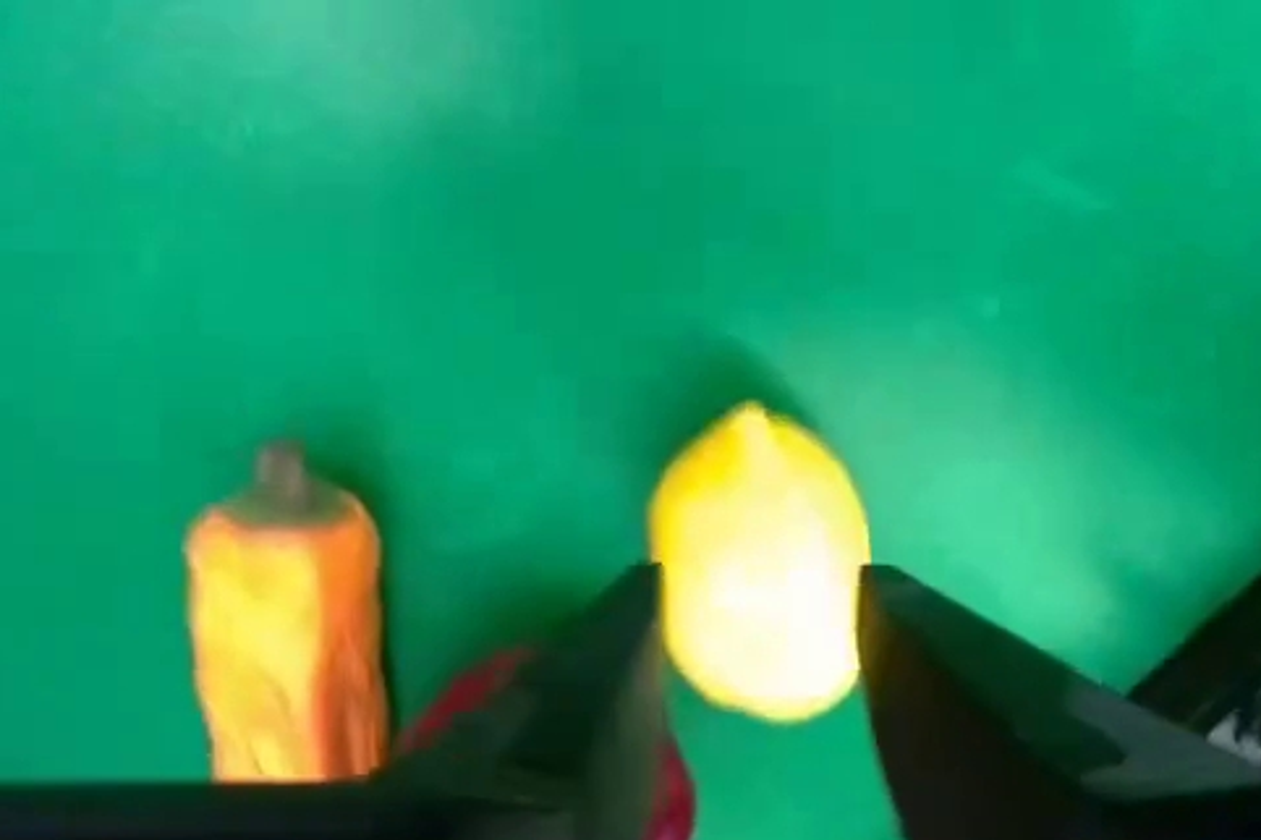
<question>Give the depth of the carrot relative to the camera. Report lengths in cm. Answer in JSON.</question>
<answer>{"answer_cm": 17.5}</answer>
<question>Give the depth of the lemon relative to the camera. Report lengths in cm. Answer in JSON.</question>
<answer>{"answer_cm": 16.4}</answer>
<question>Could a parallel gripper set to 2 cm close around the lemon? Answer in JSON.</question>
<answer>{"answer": false}</answer>
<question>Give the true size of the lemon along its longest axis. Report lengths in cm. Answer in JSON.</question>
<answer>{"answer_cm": 6.4}</answer>
